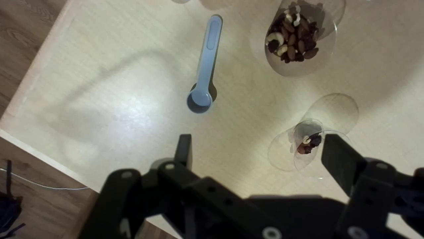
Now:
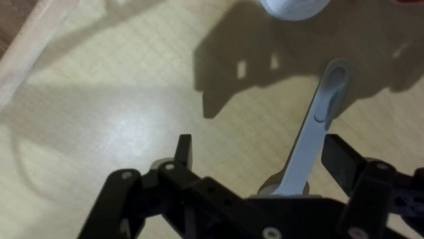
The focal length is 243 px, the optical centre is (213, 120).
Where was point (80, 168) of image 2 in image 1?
[94, 85]
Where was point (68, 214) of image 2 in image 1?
[90, 114]
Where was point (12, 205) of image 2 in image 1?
[60, 110]
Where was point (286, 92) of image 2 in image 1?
[192, 35]
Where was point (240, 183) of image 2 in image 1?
[179, 89]
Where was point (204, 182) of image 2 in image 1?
on the gripper
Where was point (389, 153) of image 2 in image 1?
[254, 67]
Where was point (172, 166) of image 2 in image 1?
on the gripper
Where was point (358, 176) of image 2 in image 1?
on the gripper
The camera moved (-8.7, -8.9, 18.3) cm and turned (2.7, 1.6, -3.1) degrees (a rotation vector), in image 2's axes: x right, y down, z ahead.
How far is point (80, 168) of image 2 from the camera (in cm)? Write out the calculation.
Same point in image 1: (94, 85)
Lens distortion: small
With the camera's turn undone = (94, 85) rotated by (-2.7, -1.6, 3.1) degrees = (88, 90)
Shift in y = 90 - 168 = -78 px
Pixels from centre = 90 - 120 = -30 px
Depth = (focal length * move down - pixels from centre * move ahead) / shift = (243 * (-8.9) - (-30) * 18.3) / (-78) = (-2162.7 - (-549)) / (-78) = -1613.7 / (-78) = 20.7 cm
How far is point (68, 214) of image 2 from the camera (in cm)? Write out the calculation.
Same point in image 1: (90, 114)
Lens distortion: small
With the camera's turn undone = (90, 114) rotated by (-2.7, -1.6, 3.1) degrees = (82, 119)
Shift in y = 119 - 214 = -95 px
Pixels from centre = 119 - 120 = -1 px
Depth = (focal length * move down - pixels from centre * move ahead) / shift = (243 * (-8.9) - (-1) * 18.3) / (-95) = (-2162.7 - (-18.3)) / (-95) = -2144.4 / (-95) = 22.6 cm
